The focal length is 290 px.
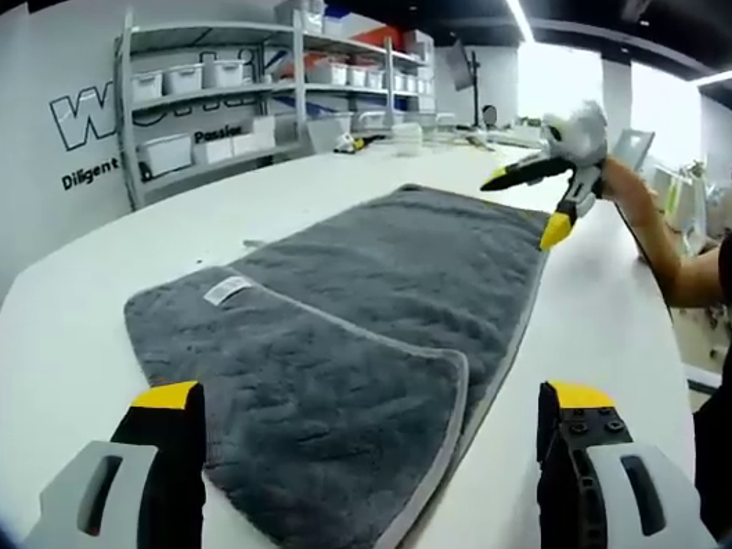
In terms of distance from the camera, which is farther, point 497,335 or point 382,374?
point 497,335

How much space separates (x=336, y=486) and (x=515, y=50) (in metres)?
6.376

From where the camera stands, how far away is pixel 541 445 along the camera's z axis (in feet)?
0.257

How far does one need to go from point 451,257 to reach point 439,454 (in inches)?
9.46

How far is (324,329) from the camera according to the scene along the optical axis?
0.240 metres

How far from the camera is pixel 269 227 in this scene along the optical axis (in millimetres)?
467

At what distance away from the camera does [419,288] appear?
0.946 feet

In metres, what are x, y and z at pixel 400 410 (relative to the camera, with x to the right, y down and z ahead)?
(0.021, 0.085, 0.170)

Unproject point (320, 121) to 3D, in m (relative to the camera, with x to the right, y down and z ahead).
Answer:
(-0.413, -1.362, 2.344)

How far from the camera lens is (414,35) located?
12.349 ft

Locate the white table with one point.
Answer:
(87, 302)

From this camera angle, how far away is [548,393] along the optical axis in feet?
0.297

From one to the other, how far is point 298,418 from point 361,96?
4.321m

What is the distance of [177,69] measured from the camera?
138.8 cm

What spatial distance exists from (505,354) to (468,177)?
654 millimetres

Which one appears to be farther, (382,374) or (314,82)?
(314,82)

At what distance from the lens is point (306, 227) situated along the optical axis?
1.484ft

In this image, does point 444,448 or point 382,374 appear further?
point 382,374
